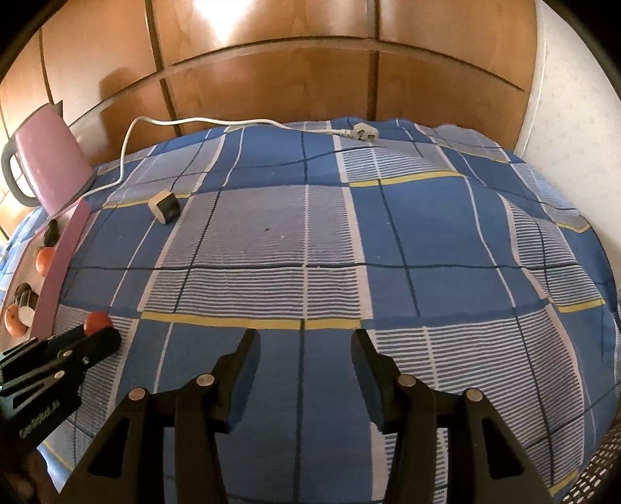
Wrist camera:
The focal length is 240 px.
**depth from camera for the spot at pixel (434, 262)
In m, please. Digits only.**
0.172

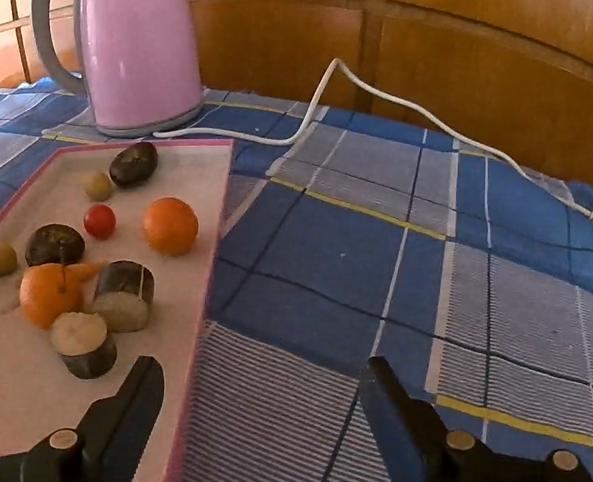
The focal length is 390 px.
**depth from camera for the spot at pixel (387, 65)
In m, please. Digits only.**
0.465

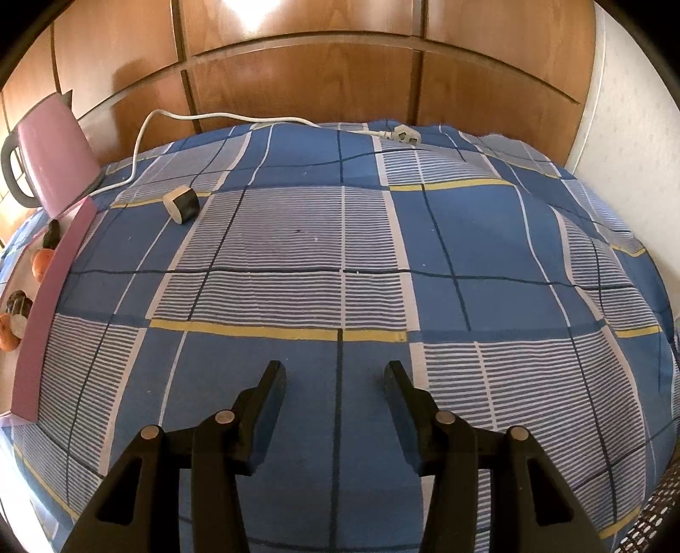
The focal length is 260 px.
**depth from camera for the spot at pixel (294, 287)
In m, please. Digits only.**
0.162

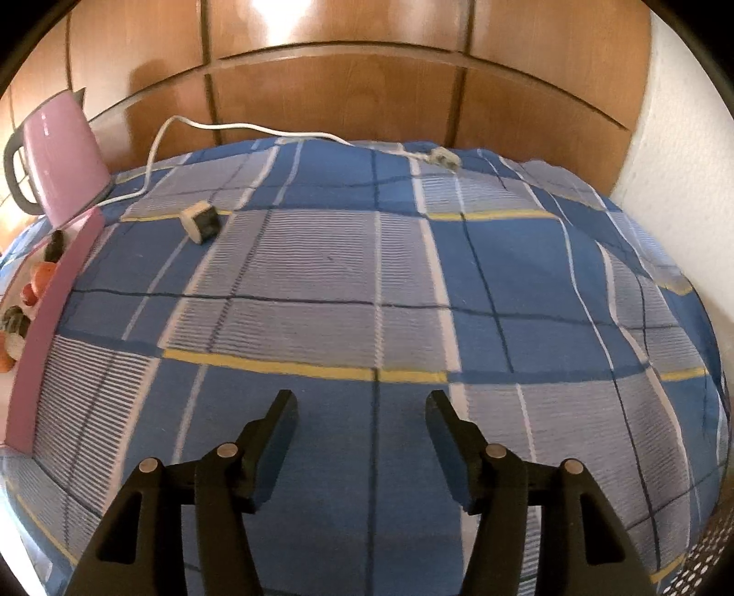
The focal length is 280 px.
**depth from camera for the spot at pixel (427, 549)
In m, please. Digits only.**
0.085

